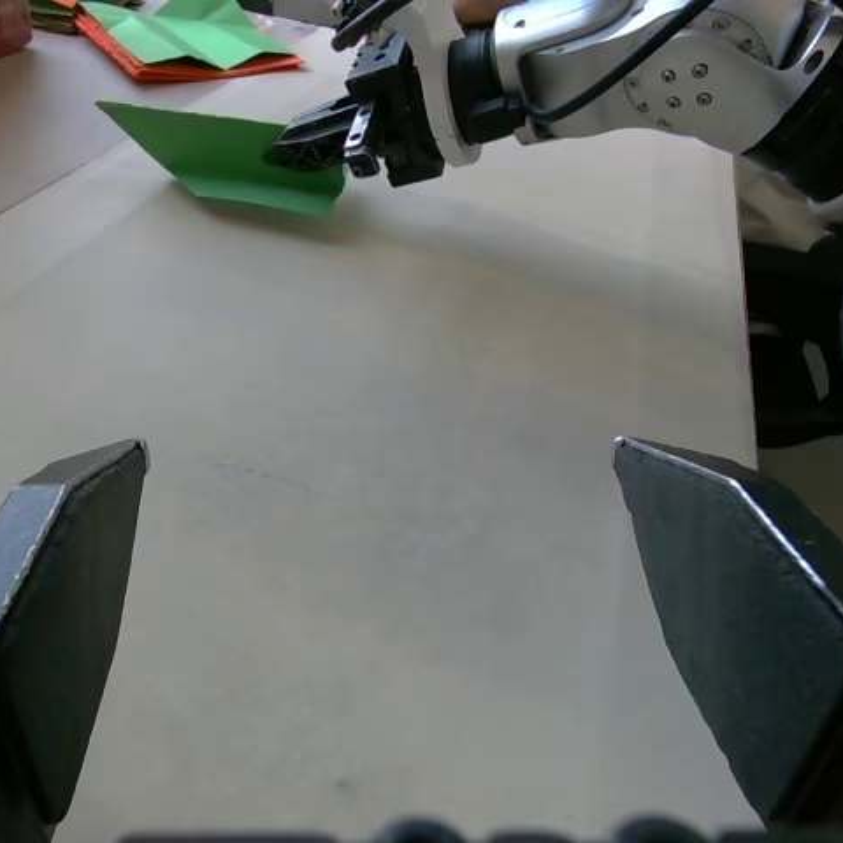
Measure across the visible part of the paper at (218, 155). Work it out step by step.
True span ≈ 4.2 cm
Opposite edges: (212, 197), (225, 119)
Span in pixels = √((225 - 212)² + (197 - 119)²) = 79 px
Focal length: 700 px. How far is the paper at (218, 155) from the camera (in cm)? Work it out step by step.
Depth = focal length · true span / span in pixels = 700 · 4.2 / 79 = 37.2 cm
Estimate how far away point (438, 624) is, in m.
0.209
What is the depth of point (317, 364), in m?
0.296
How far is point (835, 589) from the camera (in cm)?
6.2
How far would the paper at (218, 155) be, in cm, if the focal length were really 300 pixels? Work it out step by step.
Depth = focal length · true span / span in pixels = 300 · 4.2 / 79 = 15.9 cm
